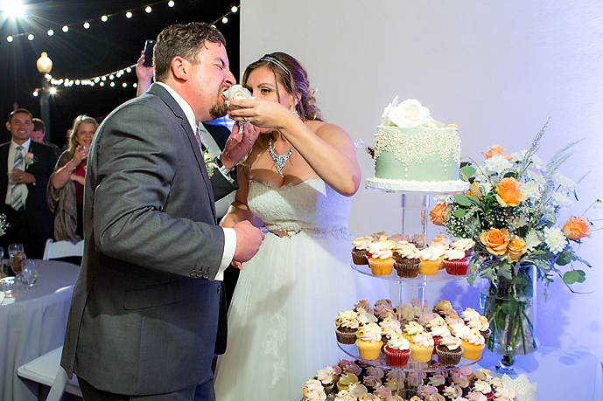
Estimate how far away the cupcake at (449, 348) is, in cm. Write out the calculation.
Edges: (449, 335), (449, 366)
Actual size ≈ 9.4 cm
Size in the image = 366 − 335 = 31 px
Focal length ≈ 510 px
Depth = focal length × actual size ÷ size in the image = 510 × 9.4 ÷ 31 = 154.6 cm
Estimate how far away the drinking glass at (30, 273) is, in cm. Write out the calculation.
Edges: (30, 259), (29, 287)
Actual size ≈ 17.1 cm
Size in the image = √((30 − 29)² + (287 − 259)²) = 28 px
Depth = focal length × actual size ÷ size in the image = 510 × 17.1 ÷ 28 = 311.5 cm
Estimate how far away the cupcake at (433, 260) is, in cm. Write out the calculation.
Edges: (431, 244), (431, 275)
Actual size ≈ 9.5 cm
Size in the image = 275 − 244 = 31 px
Depth = focal length × actual size ÷ size in the image = 510 × 9.5 ÷ 31 = 156.3 cm
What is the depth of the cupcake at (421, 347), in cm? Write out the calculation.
Edges: (421, 332), (421, 362)
Actual size ≈ 8.9 cm
Size in the image = 362 − 332 = 30 px
Depth = focal length × actual size ÷ size in the image = 510 × 8.9 ÷ 30 = 151.3 cm
